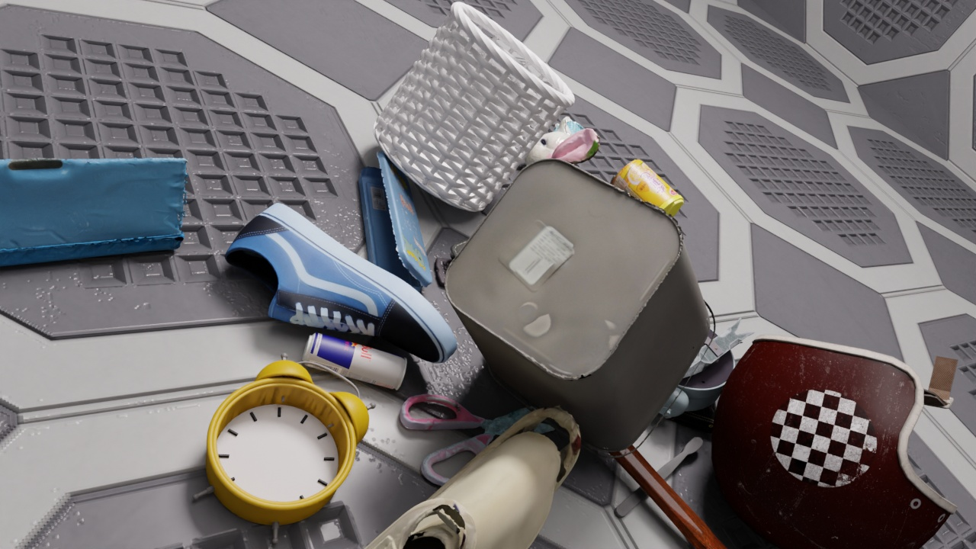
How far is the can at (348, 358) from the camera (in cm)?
66.3
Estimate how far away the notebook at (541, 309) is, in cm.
80.9
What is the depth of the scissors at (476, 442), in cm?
67.6
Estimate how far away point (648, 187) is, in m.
1.083
